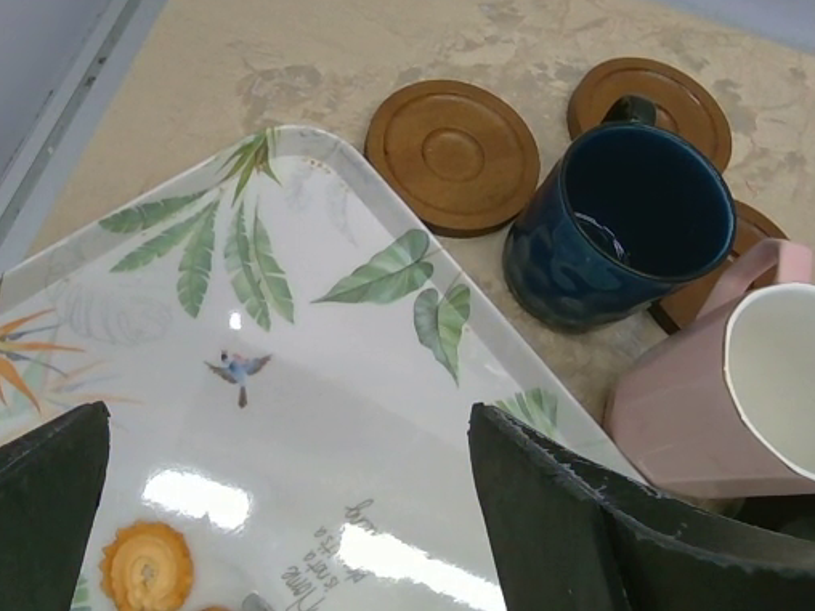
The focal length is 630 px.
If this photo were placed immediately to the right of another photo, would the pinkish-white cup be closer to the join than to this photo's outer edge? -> No.
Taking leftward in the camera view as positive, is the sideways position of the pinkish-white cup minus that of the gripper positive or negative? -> Negative.
